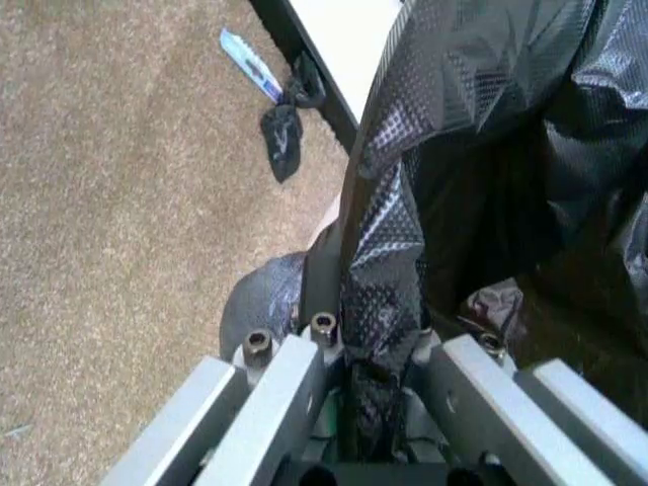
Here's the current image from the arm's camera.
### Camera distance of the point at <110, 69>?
Approximately 314 mm

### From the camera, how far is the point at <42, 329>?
Approximately 280 mm

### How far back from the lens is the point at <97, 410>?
Approximately 313 mm

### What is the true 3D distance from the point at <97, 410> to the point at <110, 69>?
Approximately 247 mm

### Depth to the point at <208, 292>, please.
Approximately 401 mm

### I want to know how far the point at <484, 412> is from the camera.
Approximately 68 mm

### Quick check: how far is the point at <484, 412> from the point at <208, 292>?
Approximately 376 mm

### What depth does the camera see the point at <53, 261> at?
Approximately 285 mm

